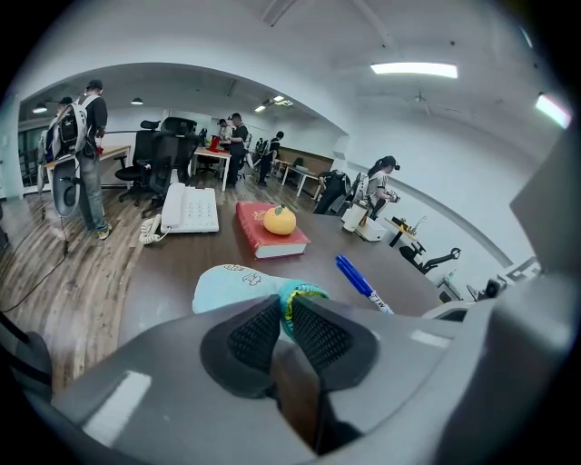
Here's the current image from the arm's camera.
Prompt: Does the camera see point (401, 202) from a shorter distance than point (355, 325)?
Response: no

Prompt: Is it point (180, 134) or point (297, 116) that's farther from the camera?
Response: Point (297, 116) is further.

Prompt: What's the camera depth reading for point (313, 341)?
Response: Roughly 8 cm from the viewpoint.

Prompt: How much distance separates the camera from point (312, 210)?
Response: Depth: 336 cm.

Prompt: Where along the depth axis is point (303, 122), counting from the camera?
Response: It's 427 cm away.

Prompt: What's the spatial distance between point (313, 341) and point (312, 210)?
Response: ~338 cm

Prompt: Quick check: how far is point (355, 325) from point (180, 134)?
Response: Somewhere around 163 cm.

